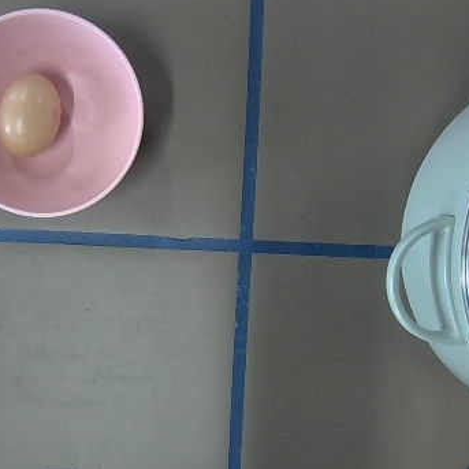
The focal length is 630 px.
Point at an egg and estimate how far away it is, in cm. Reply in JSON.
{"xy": [29, 108], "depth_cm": 43.5}
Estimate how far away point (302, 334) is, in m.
0.48
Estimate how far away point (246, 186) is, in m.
0.47
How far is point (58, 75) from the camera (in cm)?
45.7
